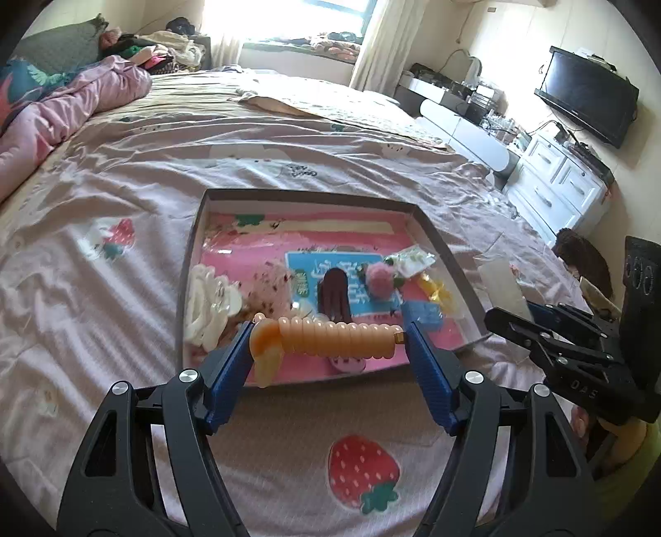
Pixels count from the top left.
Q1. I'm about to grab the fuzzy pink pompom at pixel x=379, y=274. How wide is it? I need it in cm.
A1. 2.9 centimetres

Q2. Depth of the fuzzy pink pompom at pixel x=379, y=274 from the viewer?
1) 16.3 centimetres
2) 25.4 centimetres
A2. 2

